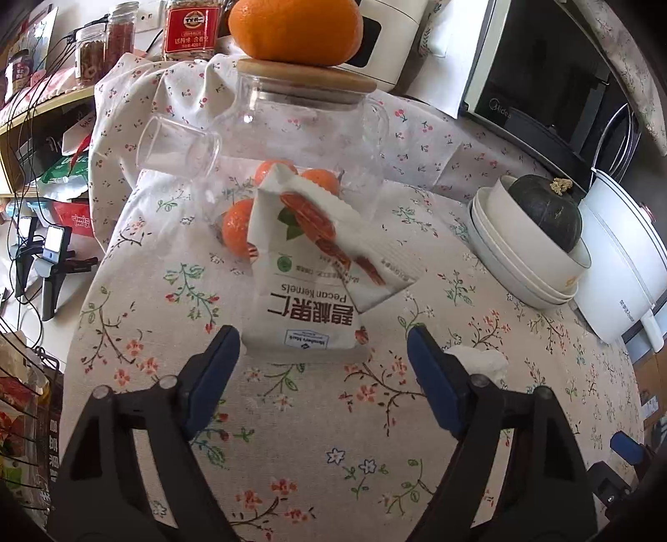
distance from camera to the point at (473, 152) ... 282 millimetres
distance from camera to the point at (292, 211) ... 109 millimetres
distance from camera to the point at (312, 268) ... 117 millimetres
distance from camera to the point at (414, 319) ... 169 millimetres
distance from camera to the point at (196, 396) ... 64 millimetres
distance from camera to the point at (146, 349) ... 113 millimetres
